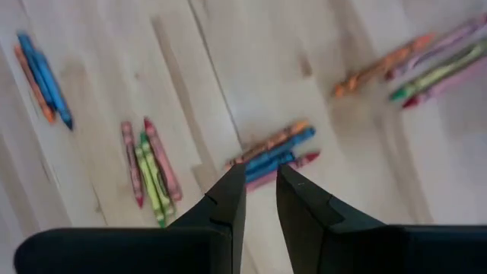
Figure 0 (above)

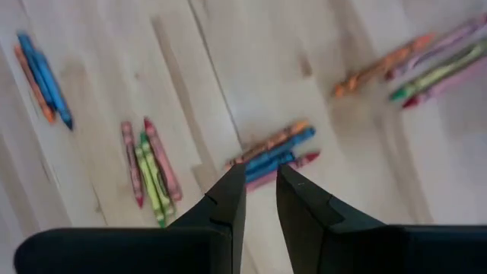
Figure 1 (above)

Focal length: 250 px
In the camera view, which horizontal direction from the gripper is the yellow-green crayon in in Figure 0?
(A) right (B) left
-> B
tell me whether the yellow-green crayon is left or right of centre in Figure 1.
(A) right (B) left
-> B
